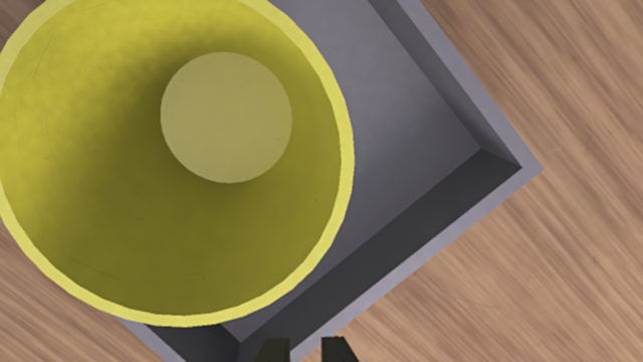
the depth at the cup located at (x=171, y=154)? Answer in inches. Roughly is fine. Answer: 7
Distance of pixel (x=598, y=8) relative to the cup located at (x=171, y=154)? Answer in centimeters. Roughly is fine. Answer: 19
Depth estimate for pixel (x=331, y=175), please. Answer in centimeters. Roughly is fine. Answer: 12
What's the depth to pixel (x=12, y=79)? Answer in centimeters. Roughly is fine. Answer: 10
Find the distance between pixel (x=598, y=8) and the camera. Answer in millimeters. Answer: 191
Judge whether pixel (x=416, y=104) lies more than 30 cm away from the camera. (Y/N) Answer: N
